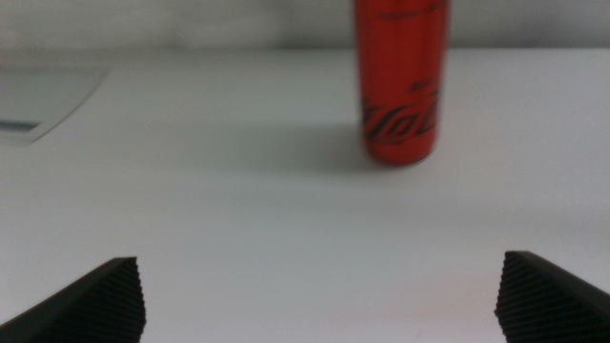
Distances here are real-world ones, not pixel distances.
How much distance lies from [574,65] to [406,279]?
0.265 m

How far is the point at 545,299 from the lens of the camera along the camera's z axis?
97 millimetres

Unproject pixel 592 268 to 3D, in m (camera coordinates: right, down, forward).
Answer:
(0.164, 0.053, 0.241)

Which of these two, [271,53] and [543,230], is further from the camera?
[271,53]

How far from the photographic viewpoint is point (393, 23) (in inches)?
9.52

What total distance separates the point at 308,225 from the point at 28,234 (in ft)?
0.720

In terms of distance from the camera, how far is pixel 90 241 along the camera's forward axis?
1.054 feet

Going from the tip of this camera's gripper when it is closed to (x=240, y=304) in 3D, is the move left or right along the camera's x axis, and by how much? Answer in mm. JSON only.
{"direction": "left", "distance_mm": 43}

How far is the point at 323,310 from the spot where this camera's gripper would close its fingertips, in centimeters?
14.1

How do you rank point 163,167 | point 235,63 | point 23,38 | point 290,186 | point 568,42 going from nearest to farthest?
point 290,186
point 163,167
point 568,42
point 235,63
point 23,38

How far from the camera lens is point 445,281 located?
0.252 m

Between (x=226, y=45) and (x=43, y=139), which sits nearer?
(x=43, y=139)

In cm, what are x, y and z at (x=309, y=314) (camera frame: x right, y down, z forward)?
(0.6, 8.2, 25.1)

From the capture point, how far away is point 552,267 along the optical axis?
0.103 metres

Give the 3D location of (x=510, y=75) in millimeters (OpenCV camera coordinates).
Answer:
(186, -86, 380)

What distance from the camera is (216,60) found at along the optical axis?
0.499 meters

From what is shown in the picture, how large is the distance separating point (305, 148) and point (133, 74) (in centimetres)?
26.1

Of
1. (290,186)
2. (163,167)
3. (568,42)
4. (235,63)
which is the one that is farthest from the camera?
(235,63)

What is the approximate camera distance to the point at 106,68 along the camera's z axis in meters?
0.525

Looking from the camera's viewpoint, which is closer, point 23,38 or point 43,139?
point 43,139

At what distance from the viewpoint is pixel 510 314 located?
112mm

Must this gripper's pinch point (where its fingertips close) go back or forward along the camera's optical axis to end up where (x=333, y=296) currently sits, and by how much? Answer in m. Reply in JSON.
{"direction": "forward", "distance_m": 0.138}

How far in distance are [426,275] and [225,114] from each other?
24.8cm

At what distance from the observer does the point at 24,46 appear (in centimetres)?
58.1

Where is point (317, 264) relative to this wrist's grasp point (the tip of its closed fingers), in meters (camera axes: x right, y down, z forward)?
(0.005, 0.026, 0.156)

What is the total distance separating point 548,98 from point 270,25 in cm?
28.1

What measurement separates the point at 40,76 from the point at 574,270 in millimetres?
582
